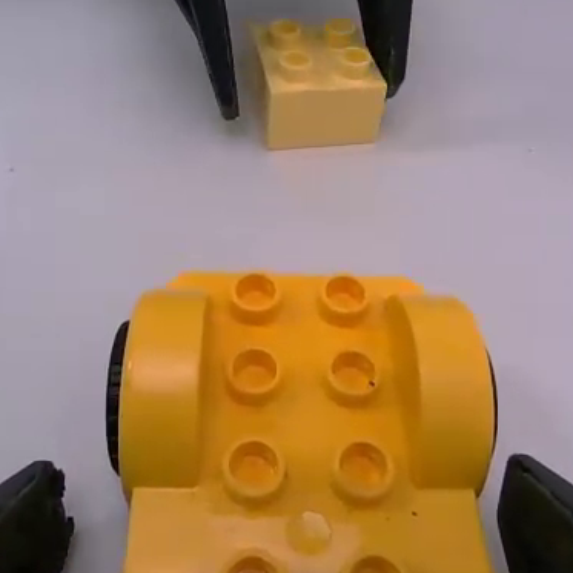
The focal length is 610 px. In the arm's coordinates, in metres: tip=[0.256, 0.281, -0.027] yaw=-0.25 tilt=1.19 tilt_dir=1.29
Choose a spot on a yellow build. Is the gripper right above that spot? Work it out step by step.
Yellow build: at (309, 417)
Spot straight below the gripper: (282, 492)
Offset right in the image ~ 0.003 m
Offset up in the image ~ 0.006 m
Image right, in the arm's axes = (cos(yaw), sin(yaw)) = (cos(-0.25), sin(-0.25)) = (0.969, -0.247)
Image up, in the arm's axes = (-sin(yaw), cos(yaw)) = (0.247, 0.969)
Move = offset right * image right + offset up * image up = 0.003 * (0.969, -0.247) + 0.006 * (0.247, 0.969) = (0.004, 0.005) m
Goal = tip + move = (0.256, 0.281) + (0.004, 0.005) = (0.260, 0.286) m
Distance to move = sqrt(0.004**2 + 0.005**2) = 0.006 m
Lined up (within 0.02 m)? 0.006 < 0.02, so yes
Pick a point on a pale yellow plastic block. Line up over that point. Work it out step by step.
Pale yellow plastic block: at (323, 80)
Spot straight below the gripper: (282, 492)
Offset right in the image ~ 0.011 m
Offset up in the image ~ 0.109 m
Image right, in the arm's axes = (cos(yaw), sin(yaw)) = (cos(-0.25), sin(-0.25)) = (0.969, -0.247)
Image up, in the arm's axes = (-sin(yaw), cos(yaw)) = (0.247, 0.969)
Move = offset right * image right + offset up * image up = 0.011 * (0.969, -0.247) + 0.109 * (0.247, 0.969) = (0.038, 0.103) m
Goal = tip + move = (0.256, 0.281) + (0.038, 0.103) = (0.294, 0.384) m
Distance to move = sqrt(0.038**2 + 0.103**2) = 0.110 m
Already lined up (within 0.02 m)? 0.110 >= 0.02, so no
